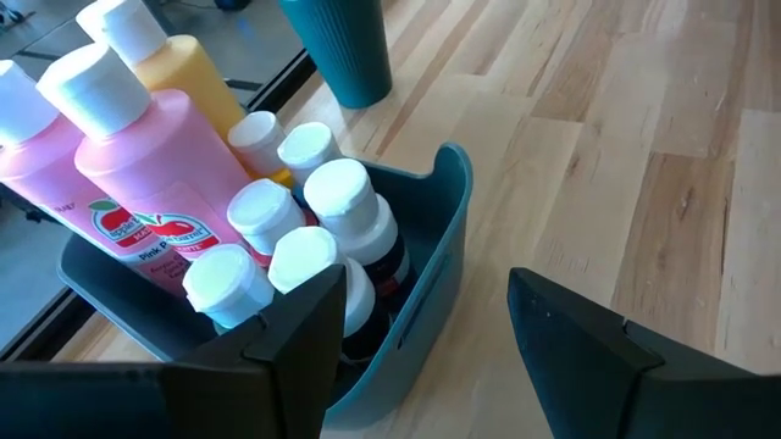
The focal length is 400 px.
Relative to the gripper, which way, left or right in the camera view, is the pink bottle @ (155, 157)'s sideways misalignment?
Left.

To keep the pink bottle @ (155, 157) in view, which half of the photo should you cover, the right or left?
Right.

